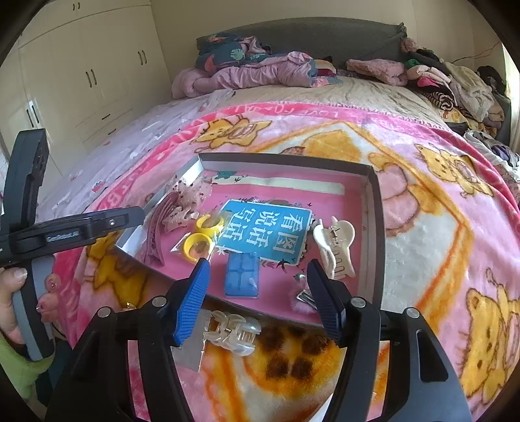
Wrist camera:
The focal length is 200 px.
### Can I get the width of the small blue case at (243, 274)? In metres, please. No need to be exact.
0.03 metres.

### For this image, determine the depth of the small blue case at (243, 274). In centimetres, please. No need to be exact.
18 centimetres.

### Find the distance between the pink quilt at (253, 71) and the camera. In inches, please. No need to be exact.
42 inches.

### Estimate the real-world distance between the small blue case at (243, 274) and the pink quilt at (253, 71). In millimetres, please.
1311 millimetres.

